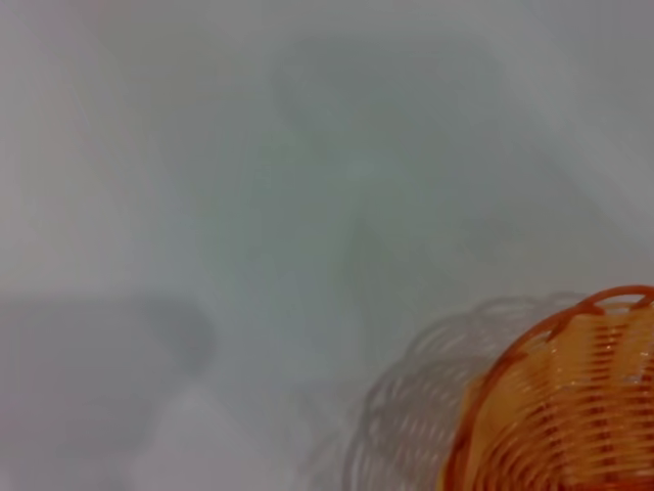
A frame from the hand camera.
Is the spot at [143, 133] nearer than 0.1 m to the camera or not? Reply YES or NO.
NO
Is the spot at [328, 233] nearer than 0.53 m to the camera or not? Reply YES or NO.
YES
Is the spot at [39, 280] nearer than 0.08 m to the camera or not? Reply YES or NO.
NO
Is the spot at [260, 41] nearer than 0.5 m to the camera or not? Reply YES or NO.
YES
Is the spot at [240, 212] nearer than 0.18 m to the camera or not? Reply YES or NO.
NO
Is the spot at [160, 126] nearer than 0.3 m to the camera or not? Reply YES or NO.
YES
